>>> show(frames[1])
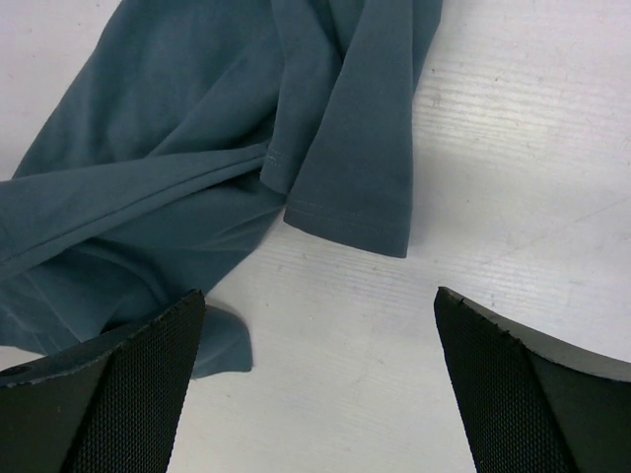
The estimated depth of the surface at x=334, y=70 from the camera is 184 millimetres.
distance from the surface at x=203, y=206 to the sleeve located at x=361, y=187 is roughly 85 millimetres
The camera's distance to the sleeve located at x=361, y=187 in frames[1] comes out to 202 millimetres.
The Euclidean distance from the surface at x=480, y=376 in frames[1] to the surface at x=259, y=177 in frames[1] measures 146 millimetres.
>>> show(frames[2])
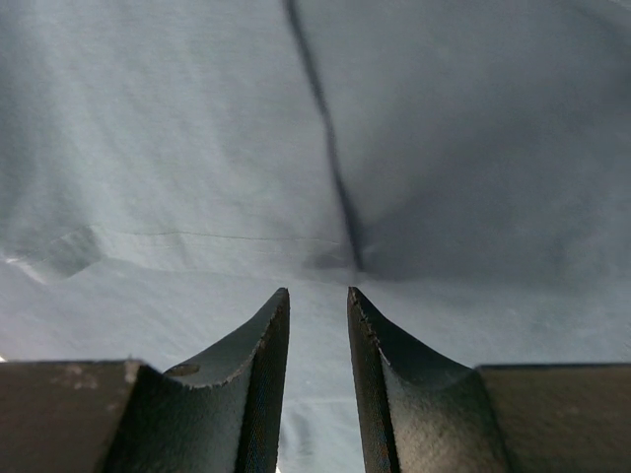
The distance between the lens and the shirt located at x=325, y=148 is 123 millimetres.
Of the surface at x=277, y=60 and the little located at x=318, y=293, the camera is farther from the little located at x=318, y=293.
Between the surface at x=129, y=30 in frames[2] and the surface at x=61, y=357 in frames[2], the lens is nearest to the surface at x=129, y=30 in frames[2].
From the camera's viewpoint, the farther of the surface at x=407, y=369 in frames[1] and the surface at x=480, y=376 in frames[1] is the surface at x=407, y=369 in frames[1].
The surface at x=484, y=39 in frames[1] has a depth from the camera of 209 millimetres.
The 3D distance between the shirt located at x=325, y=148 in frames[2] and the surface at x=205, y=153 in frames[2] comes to 49 millimetres.
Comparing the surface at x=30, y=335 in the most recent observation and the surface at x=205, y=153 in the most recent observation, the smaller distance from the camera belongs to the surface at x=205, y=153 in the most recent observation.
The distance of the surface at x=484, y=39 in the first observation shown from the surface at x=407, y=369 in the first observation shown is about 208 millimetres.
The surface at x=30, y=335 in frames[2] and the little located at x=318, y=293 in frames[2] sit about 348 millimetres from each other.
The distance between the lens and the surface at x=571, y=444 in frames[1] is 70 millimetres.
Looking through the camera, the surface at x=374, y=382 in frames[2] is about 82 millimetres away.
